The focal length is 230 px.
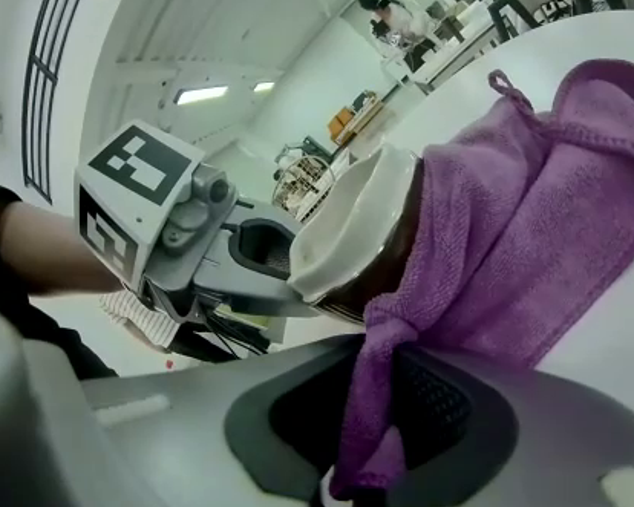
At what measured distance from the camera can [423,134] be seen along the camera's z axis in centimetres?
28.7

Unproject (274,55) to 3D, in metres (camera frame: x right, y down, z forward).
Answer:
(-1.261, -4.555, 4.531)

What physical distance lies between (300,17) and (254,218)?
6085 mm

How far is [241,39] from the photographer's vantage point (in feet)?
9.927

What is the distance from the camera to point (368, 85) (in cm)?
543.6

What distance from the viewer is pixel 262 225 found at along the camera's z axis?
213mm

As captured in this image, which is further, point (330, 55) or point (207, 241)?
point (330, 55)

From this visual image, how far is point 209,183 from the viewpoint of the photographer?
0.187 metres

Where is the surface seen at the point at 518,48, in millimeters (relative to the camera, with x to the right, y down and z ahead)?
(229, -253, 149)

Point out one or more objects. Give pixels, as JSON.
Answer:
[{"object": "purple cloth", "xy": [533, 221]}]

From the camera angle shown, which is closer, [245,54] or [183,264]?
[183,264]

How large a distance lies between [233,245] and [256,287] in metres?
0.039

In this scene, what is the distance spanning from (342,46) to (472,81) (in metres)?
7.012

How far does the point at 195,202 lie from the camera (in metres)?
0.194

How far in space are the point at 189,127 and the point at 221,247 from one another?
17.179ft

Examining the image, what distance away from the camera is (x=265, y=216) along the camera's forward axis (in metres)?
0.215

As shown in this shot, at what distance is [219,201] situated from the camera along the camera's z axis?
0.655ft
